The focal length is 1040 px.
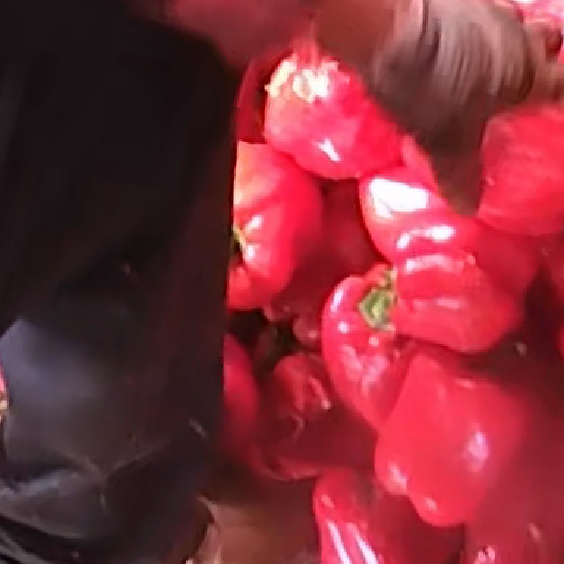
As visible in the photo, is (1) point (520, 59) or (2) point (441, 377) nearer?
(1) point (520, 59)

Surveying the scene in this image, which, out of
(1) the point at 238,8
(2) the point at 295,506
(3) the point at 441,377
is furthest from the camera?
(2) the point at 295,506

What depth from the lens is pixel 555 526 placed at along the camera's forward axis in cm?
59.5

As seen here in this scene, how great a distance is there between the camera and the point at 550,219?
1.912 ft

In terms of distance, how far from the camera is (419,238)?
2.001 feet

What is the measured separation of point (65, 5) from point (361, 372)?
33.1 cm

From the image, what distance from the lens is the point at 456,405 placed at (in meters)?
0.618

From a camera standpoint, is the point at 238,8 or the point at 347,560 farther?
the point at 347,560

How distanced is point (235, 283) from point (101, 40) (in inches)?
11.04

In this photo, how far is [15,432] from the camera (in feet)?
1.863

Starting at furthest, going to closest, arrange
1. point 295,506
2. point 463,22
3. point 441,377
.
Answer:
point 295,506, point 441,377, point 463,22

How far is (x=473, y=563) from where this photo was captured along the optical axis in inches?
24.65

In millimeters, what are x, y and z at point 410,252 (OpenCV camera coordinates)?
(76, -17, 609)

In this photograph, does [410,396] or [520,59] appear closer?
[520,59]

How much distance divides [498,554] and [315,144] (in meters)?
0.277

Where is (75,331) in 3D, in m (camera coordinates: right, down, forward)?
(-0.102, 0.025, 0.516)

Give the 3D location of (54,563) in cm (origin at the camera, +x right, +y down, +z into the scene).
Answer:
(-12.9, 16.0, 59.7)

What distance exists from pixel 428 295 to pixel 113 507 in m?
0.218

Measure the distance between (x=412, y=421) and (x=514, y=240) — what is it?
126mm

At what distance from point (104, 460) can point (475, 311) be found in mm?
222

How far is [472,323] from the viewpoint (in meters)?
0.597

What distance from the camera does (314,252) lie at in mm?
728

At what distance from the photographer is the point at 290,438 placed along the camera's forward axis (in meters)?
0.709
